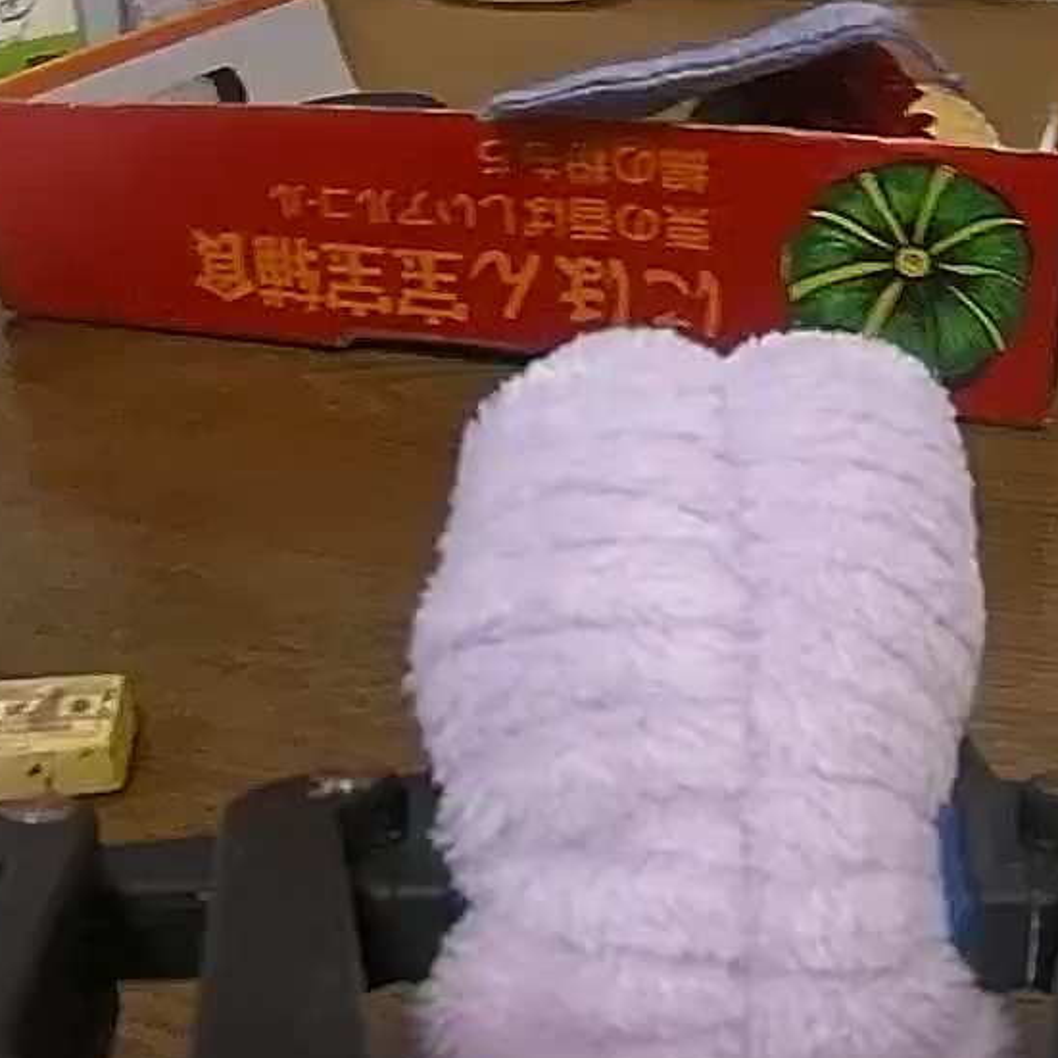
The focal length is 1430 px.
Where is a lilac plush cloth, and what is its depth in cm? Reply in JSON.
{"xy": [703, 611], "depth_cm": 9.6}
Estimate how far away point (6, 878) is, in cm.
7.8
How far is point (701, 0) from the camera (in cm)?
54.4
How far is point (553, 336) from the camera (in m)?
0.364
